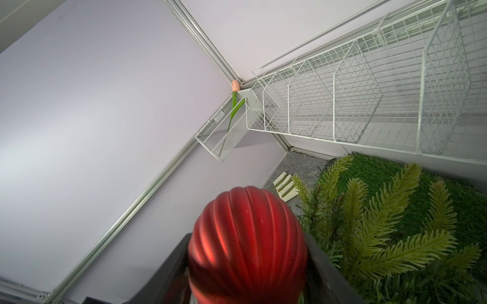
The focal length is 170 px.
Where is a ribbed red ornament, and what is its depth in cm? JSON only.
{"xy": [247, 251], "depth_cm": 6.3}
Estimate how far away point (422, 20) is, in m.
0.214
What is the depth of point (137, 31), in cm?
60.9
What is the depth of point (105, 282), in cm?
64.8
